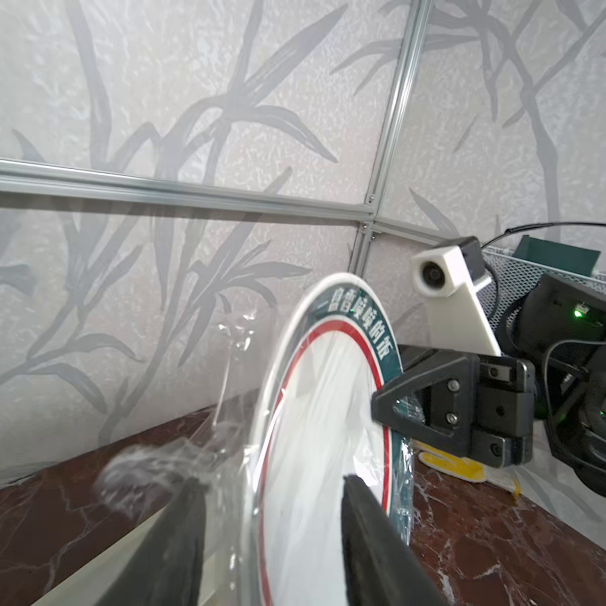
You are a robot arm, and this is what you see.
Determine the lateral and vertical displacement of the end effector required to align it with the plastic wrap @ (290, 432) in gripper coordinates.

0.7 centimeters to the right, then 2.2 centimeters down

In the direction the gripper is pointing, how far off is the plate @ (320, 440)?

approx. 5.6 centimeters

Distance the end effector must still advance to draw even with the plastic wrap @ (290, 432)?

approx. 4.1 centimeters

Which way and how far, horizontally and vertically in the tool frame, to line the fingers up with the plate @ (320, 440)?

2.3 centimeters to the right, then 4.3 centimeters down

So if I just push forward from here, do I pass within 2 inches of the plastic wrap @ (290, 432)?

yes

